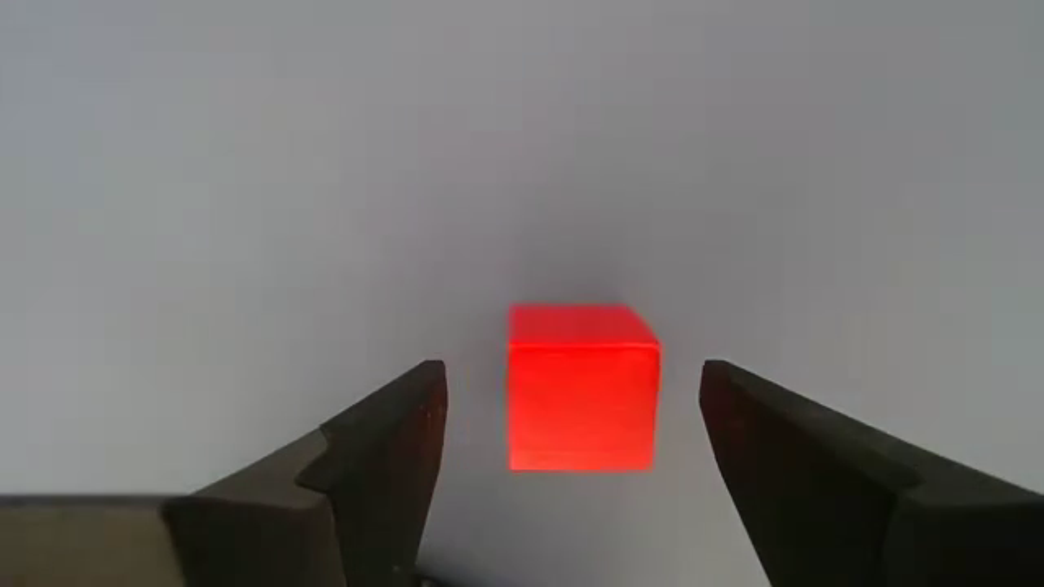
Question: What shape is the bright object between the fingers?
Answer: It's a cube-like block.

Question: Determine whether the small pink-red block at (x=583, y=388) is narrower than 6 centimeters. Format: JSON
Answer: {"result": true}

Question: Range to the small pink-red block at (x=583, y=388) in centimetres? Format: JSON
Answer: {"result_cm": 10.4}

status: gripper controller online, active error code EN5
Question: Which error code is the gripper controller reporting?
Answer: Error code EN5

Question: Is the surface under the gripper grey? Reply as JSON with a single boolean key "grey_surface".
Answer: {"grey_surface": true}

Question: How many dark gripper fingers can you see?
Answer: There are two gripper fingers.

